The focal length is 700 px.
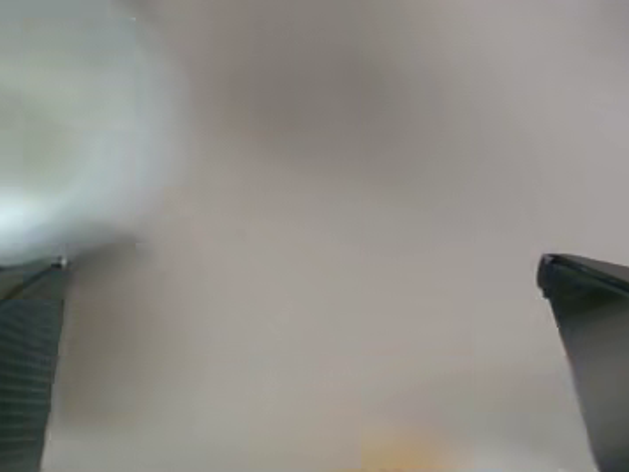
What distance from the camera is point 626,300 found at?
0.09 m

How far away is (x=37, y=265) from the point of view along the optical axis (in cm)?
9.4

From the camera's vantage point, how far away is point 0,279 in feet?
0.28

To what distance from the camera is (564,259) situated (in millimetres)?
104

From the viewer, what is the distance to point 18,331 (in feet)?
0.26

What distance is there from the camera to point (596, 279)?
93mm

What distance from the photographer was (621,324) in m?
0.09

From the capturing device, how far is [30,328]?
0.278 feet

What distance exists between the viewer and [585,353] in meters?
0.10
